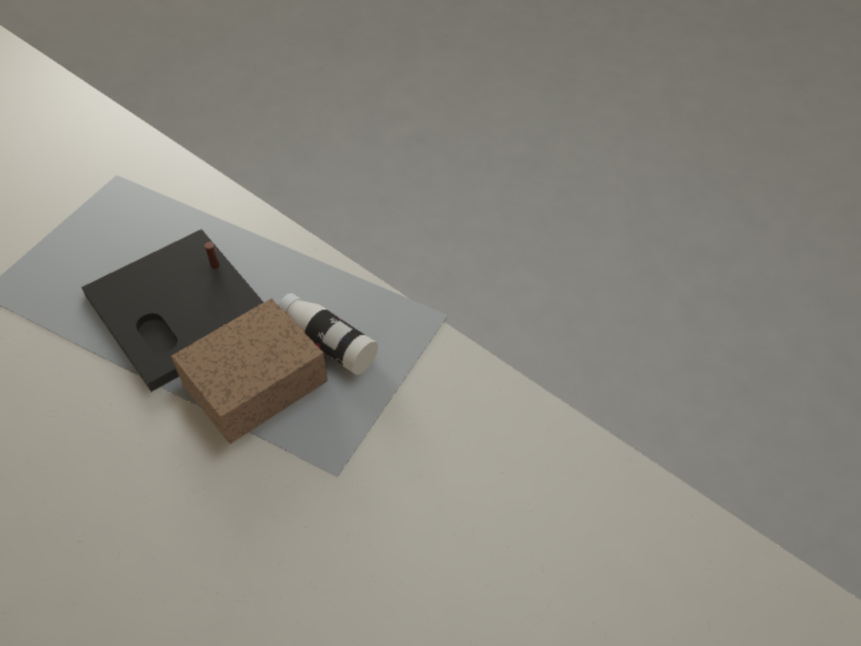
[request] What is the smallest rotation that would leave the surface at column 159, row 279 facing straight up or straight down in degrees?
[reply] 0°.
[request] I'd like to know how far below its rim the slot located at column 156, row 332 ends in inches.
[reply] 0.5 inches.
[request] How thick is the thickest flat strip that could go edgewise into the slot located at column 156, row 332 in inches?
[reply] 1.2 inches.
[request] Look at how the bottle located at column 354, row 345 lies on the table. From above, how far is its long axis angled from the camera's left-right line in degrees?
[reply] 39°.
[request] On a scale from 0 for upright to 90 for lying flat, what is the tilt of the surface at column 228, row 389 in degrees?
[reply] 90°.
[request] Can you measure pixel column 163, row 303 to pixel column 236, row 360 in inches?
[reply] 6.3 inches.
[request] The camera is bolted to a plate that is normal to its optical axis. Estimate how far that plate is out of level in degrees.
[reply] 39°.
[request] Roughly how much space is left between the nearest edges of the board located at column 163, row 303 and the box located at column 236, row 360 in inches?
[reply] 0.3 inches.
